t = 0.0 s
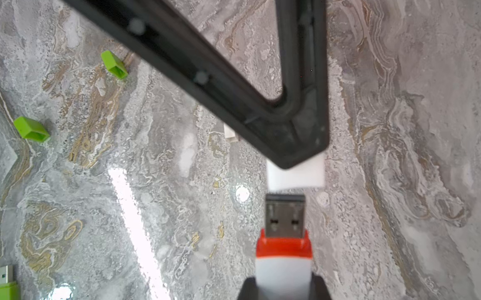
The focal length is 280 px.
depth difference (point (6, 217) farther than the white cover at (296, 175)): 17.6 cm
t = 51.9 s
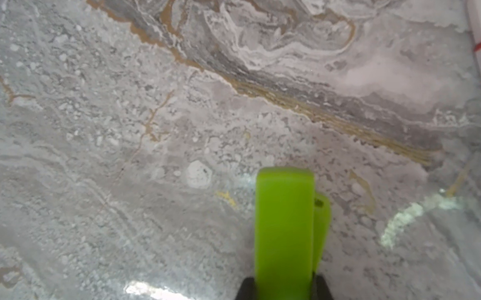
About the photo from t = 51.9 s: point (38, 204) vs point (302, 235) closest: point (302, 235)
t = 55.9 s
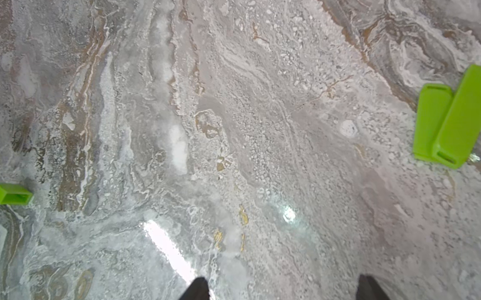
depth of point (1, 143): 25.1 cm
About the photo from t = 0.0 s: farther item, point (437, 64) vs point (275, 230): point (437, 64)
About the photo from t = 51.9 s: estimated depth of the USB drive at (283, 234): 8.5 cm
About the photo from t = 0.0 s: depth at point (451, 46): 21.4 cm
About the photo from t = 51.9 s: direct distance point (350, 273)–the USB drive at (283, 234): 3.6 cm
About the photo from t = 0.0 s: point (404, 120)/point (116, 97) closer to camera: point (404, 120)
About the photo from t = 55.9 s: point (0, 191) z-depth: 21.8 cm
